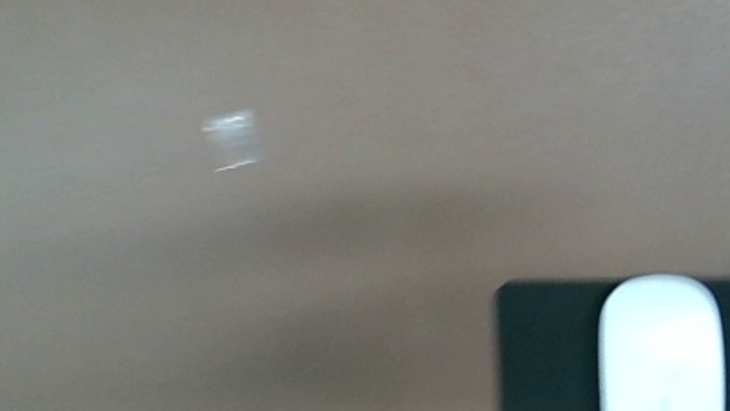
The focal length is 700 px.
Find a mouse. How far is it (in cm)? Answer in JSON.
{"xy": [660, 324], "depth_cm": 34.7}
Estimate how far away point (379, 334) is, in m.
0.387
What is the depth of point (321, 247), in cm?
38.7
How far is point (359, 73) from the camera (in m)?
0.372
